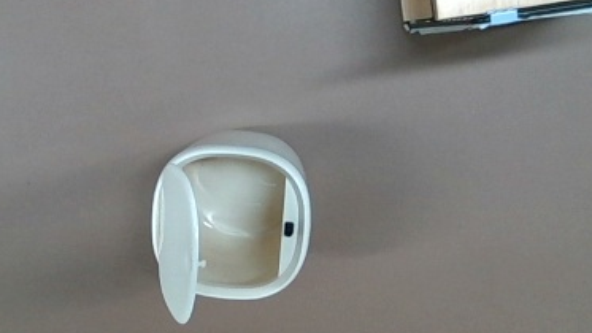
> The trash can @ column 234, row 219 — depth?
Roughly 61.0 centimetres from the viewpoint.
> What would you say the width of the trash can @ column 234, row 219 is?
Maybe 14.3 centimetres.
